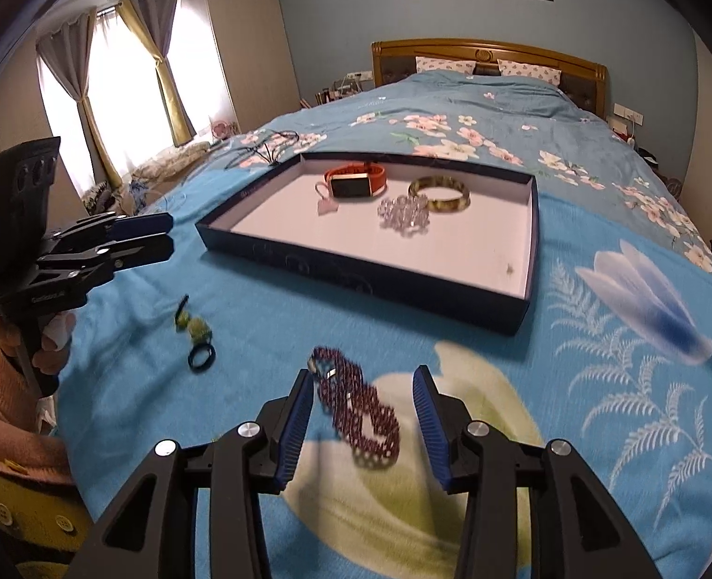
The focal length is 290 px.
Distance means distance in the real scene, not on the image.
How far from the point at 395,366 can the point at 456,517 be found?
8.6 cm

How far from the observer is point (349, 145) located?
1.874ft

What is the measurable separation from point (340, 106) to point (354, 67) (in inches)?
54.48

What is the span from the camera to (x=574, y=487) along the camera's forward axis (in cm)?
4.5

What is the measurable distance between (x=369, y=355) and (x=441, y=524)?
0.322ft

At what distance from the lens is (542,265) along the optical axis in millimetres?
187

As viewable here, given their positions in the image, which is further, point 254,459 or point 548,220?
point 548,220

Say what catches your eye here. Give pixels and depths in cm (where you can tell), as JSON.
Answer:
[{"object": "clear crystal bracelet", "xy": [404, 211]}, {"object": "purple beaded bracelet", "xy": [357, 410]}, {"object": "orange smartwatch", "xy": [357, 180], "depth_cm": 27.8}, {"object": "greenish-gold bangle", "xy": [438, 194]}, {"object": "dark blue tray", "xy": [360, 281], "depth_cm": 18.4}]

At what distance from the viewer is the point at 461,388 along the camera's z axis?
0.13m

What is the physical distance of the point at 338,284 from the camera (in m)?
0.20

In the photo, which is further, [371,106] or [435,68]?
[435,68]

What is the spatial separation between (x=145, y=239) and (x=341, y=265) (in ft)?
0.43

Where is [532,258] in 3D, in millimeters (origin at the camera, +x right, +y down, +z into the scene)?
(112, -21, 158)

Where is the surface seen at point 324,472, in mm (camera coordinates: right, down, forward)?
(-15, 85, 115)

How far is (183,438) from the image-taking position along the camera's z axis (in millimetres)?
132

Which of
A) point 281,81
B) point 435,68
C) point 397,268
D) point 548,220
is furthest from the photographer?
point 281,81

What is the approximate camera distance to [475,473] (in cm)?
5.9

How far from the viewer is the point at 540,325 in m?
0.15
